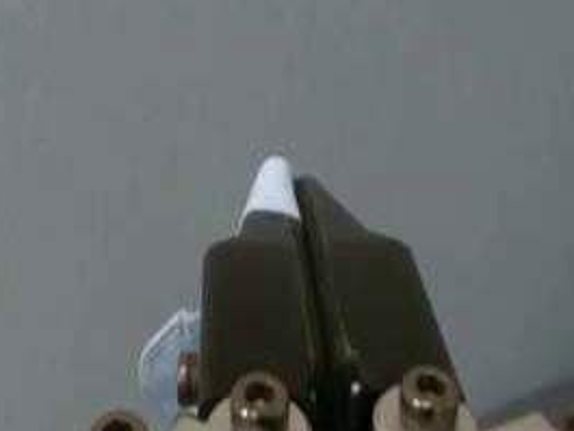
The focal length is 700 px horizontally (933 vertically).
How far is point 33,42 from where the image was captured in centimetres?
43.3

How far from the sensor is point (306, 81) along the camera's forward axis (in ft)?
1.547

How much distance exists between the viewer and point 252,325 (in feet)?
0.356

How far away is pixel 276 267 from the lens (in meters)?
0.120

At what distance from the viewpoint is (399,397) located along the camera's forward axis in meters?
0.097

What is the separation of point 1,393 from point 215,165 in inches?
7.80

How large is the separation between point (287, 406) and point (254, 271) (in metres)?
0.028

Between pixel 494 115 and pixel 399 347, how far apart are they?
0.423 meters

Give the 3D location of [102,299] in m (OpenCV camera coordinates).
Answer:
(-0.130, 0.045, 0.482)

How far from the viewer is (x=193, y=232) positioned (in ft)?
1.581

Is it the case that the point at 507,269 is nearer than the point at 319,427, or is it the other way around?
the point at 319,427

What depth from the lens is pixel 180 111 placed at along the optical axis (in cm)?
46.0

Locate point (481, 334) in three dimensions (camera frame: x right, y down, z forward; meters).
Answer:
(0.148, 0.069, 0.553)

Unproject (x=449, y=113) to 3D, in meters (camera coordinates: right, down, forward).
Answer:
(0.110, -0.052, 0.497)

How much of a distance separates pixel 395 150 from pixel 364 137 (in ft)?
0.077

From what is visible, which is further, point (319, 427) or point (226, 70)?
point (226, 70)

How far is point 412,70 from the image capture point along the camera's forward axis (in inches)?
19.06

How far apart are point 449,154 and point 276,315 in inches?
16.26

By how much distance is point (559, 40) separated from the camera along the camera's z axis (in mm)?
499

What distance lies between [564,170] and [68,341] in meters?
0.369
